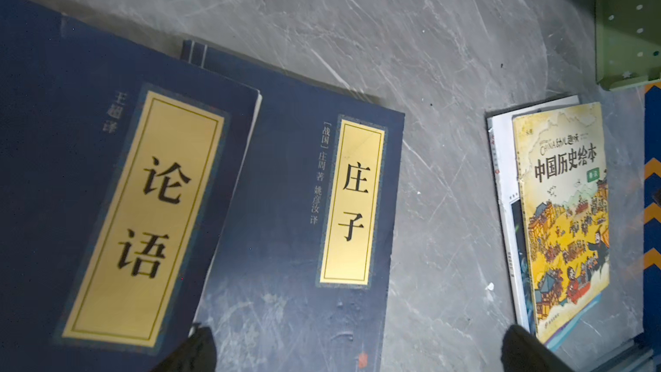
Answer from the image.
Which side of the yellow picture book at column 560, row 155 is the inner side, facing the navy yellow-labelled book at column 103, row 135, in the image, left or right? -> left
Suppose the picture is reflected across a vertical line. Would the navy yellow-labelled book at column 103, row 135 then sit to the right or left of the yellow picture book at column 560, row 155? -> right
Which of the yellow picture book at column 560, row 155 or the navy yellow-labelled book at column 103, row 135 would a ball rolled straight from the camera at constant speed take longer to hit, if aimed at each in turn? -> the yellow picture book
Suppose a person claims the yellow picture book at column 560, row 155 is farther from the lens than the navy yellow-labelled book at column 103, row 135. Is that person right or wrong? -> right
